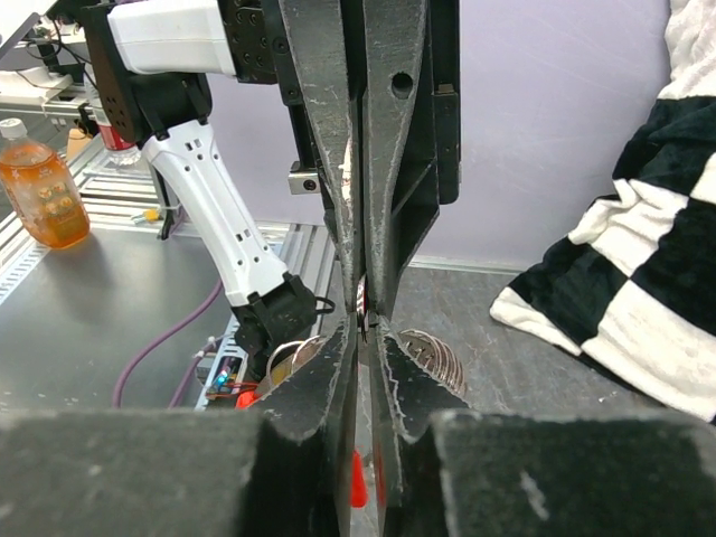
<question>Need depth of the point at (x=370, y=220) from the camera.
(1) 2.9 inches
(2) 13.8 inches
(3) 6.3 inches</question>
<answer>(3) 6.3 inches</answer>
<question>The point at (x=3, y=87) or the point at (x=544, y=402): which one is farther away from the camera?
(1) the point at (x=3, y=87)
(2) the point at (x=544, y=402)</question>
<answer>(1) the point at (x=3, y=87)</answer>
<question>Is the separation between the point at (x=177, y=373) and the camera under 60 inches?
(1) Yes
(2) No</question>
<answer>(1) Yes</answer>
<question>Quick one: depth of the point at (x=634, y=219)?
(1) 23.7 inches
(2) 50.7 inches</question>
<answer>(1) 23.7 inches</answer>
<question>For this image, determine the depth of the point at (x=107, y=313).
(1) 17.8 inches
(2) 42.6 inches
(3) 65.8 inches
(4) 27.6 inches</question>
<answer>(4) 27.6 inches</answer>
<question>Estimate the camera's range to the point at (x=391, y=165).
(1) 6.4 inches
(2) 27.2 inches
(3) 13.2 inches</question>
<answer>(1) 6.4 inches</answer>
